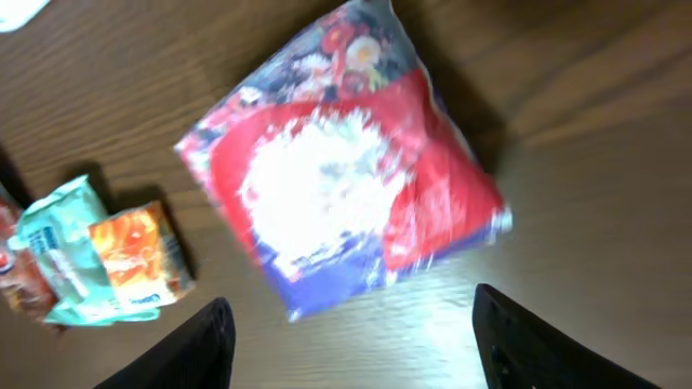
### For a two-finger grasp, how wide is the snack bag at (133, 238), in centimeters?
5.2cm.

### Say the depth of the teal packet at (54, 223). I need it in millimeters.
256mm.

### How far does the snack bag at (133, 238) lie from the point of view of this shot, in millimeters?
248mm.

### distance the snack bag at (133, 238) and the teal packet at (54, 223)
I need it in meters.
0.065m.

